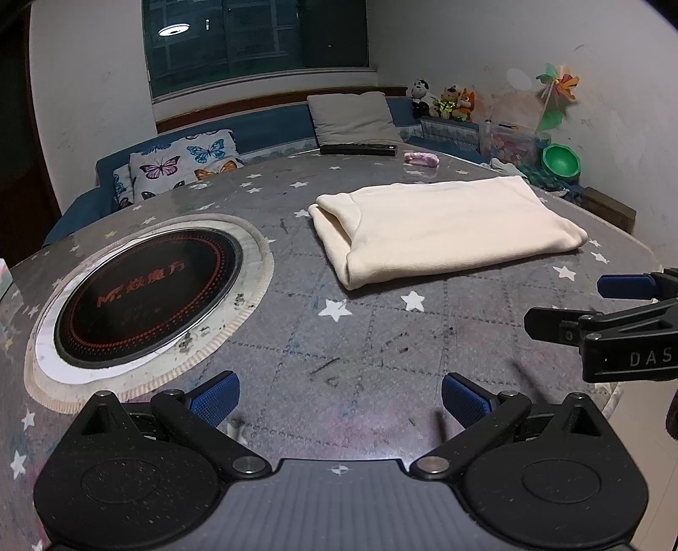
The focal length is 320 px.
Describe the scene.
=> A black gripper with blue pads reaches over a table with a grey star-patterned cover, where a folded cream cloth lies near a round black cooktop. Behind the table is a blue sofa with cushions and a few stuffed toys, below a dark window. Part of another gripper or arm shows at the right edge.
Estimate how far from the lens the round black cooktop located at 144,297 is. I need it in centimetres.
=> The camera is separated from the round black cooktop located at 144,297 by 27 centimeters.
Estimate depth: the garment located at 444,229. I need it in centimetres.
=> Seen from the camera, the garment located at 444,229 lies at a depth of 27 centimeters.
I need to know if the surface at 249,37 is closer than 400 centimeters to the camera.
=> Yep
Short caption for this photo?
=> Robot gripper facing a folded cloth on a table
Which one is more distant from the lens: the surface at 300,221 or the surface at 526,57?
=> Comparing the surface at 300,221 with the surface at 526,57, the object at greater depth is the surface at 526,57.
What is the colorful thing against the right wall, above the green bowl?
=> A toy pinwheel
